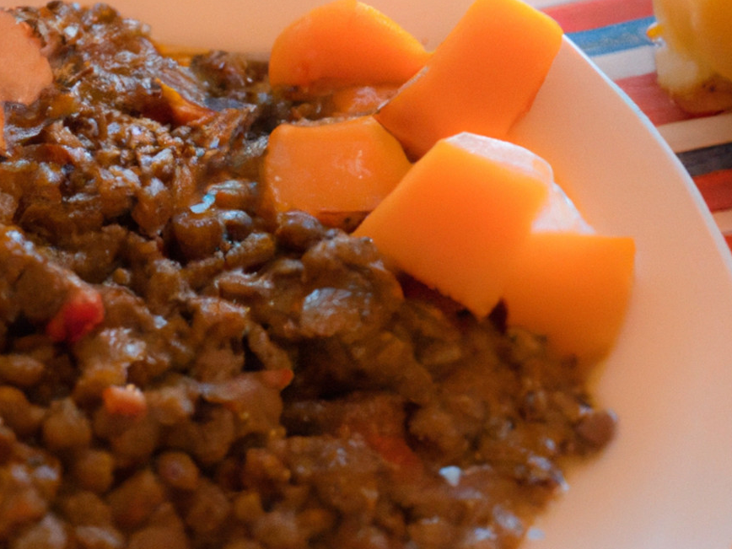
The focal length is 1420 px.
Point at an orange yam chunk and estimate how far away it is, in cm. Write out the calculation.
Location: (462, 216)
Endpoints: (404, 271), (531, 151)
Size in pixels = sqrt((531 - 404)^2 + (271 - 151)^2) = 175 px
Physical size: about 3.2 cm
Distance = focal length * physical size / size in pixels = 1420 * 3.2 / 175 = 26.0 cm
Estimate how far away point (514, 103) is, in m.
0.290
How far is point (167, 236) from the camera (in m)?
0.275
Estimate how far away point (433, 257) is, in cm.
26.4
